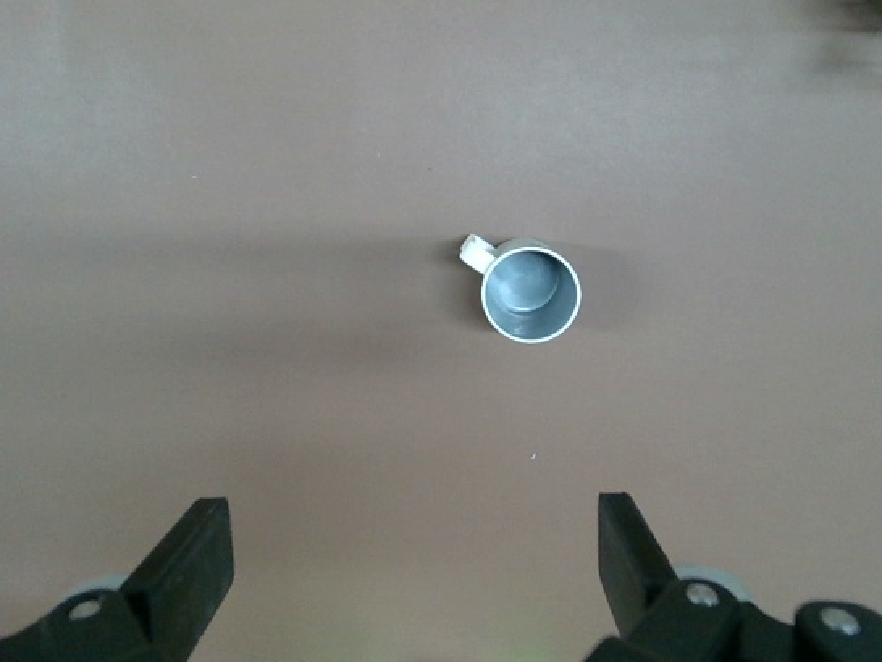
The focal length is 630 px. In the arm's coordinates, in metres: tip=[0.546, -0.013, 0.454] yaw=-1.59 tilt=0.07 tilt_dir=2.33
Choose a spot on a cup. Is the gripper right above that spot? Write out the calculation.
Cup: pixel (530, 286)
Going straight down, the gripper lands at: (465, 262)
Gap right in the picture ≈ 0.063 m
Gap up in the picture ≈ -0.023 m
Picture right, in the arm's axes = (cos(yaw), sin(yaw)) = (cos(-1.59), sin(-1.59)) = (-0.019, -1.000)
Picture up, in the arm's axes = (-sin(yaw), cos(yaw)) = (1.000, -0.019)
Move = gap right × picture right + gap up × picture up = 0.063 × (-0.019, -1.000) + (-0.023) × (1.000, -0.019) = (-0.024, -0.063) m
New position = tip + move = (0.546, -0.013) + (-0.024, -0.063) = (0.522, -0.076) m
Length of the move = √((-0.024)² + (-0.063)²) = 0.067 m
Lined up (within 0.02 m)? 0.067 ≥ 0.02, so no
